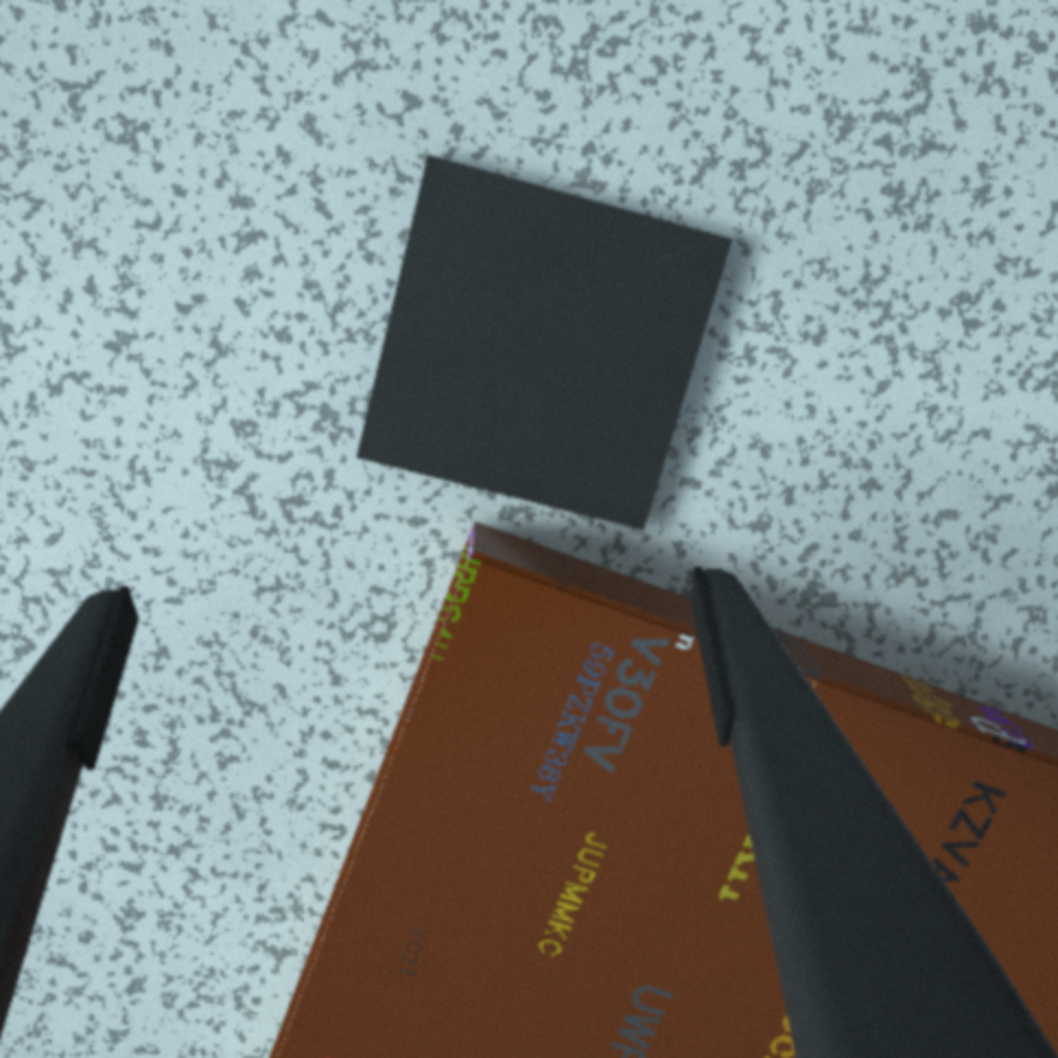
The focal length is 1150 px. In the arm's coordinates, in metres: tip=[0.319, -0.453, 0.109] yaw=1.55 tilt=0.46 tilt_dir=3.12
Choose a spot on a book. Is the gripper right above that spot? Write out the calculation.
Book: pixel (637, 899)
Where the gripper would land: (437, 477)
Error right in the picture ≈ 0.028 m
Error up in the picture ≈ -0.065 m
Picture right, in the arm's axes = (cos(yaw), sin(yaw)) = (cos(1.55), sin(1.55)) = (0.021, 1.000)
Picture up, in the arm's axes = (-sin(yaw), cos(yaw)) = (-1.000, 0.021)
Move = error right × picture right + error up × picture up = 0.028 × (0.021, 1.000) + (-0.065) × (-1.000, 0.021) = (0.066, 0.027) m
Goal = tip + move = (0.319, -0.453) + (0.066, 0.027) = (0.385, -0.426) m
Distance to move = √(0.066² + 0.027²) = 0.071 m
Lined up (within 0.02 m)? 0.071 ≥ 0.02, so no
